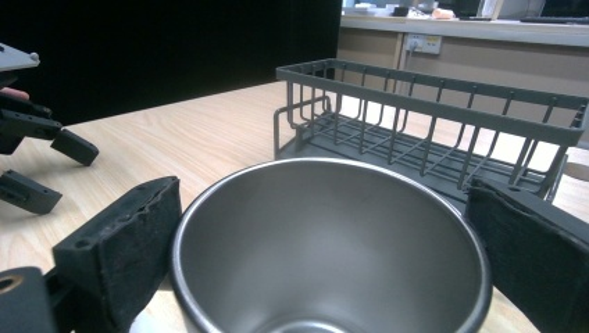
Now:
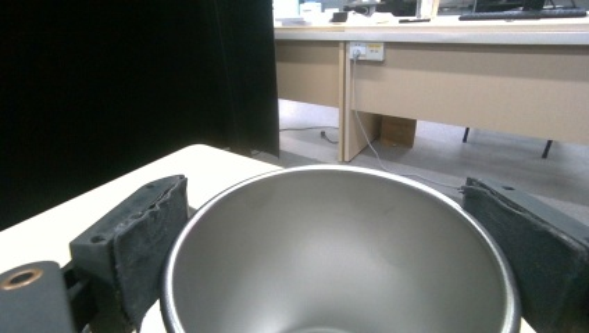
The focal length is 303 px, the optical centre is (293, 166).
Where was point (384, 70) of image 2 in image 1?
[438, 63]
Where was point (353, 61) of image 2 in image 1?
[409, 53]
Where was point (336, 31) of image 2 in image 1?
[397, 22]
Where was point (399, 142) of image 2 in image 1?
hidden
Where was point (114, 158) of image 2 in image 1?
hidden
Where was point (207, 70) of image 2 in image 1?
[276, 43]
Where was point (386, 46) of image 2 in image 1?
[444, 40]
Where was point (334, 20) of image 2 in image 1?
[394, 14]
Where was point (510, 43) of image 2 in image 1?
[570, 45]
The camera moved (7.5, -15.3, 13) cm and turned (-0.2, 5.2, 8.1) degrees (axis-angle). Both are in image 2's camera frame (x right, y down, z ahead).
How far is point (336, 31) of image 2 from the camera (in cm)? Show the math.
Match in image 1: (397, 22)
Lens distortion: small
Without the rotation = (397, 22) rotated by (0.2, -5.2, -8.1) degrees = (347, 13)
Disparity in y = 13 - 31 = -18 px
Pixels from centre = 13 - 166 = -153 px
Depth = (focal length * move down - pixels from centre * move ahead) / disparity = (303 * (-15.3) - (-153) * 13) / (-18) = (-4635.9 - (-1989)) / (-18) = -2646.9 / (-18) = 147.1 cm
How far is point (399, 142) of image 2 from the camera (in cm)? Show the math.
Match in image 1: hidden, so can't triangulate
Depth: about 192.9 cm
